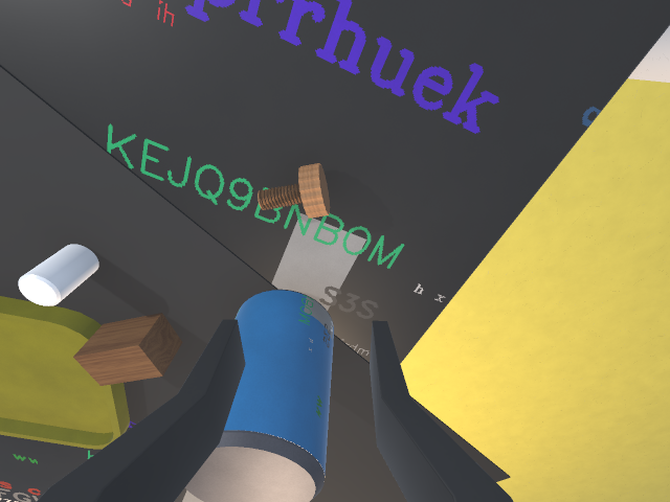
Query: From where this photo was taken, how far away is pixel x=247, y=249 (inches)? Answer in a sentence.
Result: The estimated depth of pixel x=247, y=249 from the camera is 8.8 inches.
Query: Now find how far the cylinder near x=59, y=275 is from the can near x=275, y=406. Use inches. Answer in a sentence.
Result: The 3D distance between the can near x=275, y=406 and the cylinder near x=59, y=275 comes to 6.2 inches.
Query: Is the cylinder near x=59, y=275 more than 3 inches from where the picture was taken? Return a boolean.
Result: True
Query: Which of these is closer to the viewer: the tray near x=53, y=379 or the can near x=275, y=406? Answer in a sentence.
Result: Of the tray near x=53, y=379 and the can near x=275, y=406, the camera is closer to the can.
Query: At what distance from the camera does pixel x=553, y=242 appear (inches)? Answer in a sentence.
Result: The camera sees pixel x=553, y=242 at a depth of 38.9 inches.
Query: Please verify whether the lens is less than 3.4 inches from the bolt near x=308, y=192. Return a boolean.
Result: False
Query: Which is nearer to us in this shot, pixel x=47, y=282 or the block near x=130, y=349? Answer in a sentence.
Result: Comparing how far pixel x=47, y=282 and the block near x=130, y=349 are from the camera, the nearer is pixel x=47, y=282.
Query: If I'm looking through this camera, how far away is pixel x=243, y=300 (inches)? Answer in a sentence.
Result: Relative to the camera, pixel x=243, y=300 sits at a depth of 9.6 inches.
